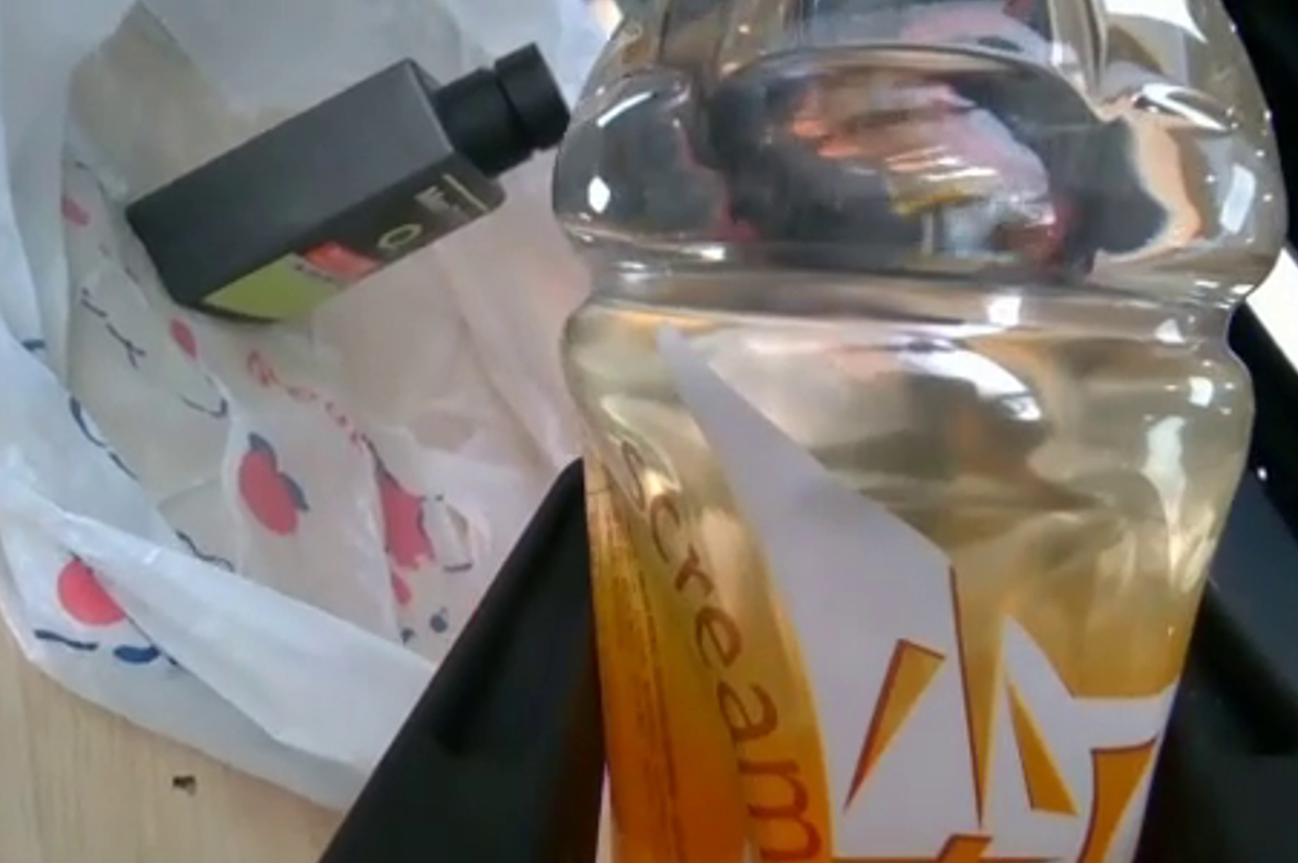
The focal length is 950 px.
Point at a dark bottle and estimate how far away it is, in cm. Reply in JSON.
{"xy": [343, 182], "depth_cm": 29.9}
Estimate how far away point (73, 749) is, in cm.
19.0
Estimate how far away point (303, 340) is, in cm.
36.6
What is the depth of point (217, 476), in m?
0.28
